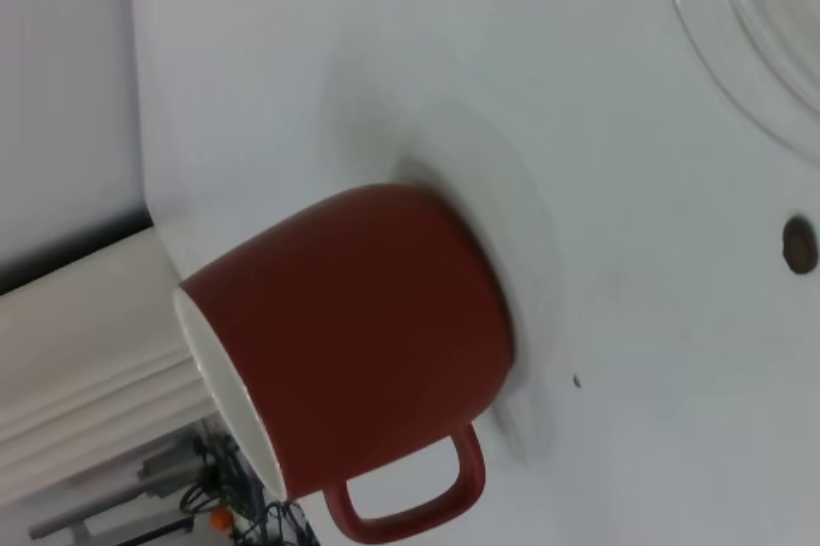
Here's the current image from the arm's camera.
With pixel x growing to the right, is the x of the lid minus the x of the red cup negative or positive? Return JSON.
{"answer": "positive"}
If the robot grabbed the lid when it meant to grab the red cup, did it err to the left or right? Return JSON.
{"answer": "right"}
If pixel rows were numbered from the bottom of the photo upward, which of the lid or the red cup would sit on a lower-numbered row? Return JSON.
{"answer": "the red cup"}
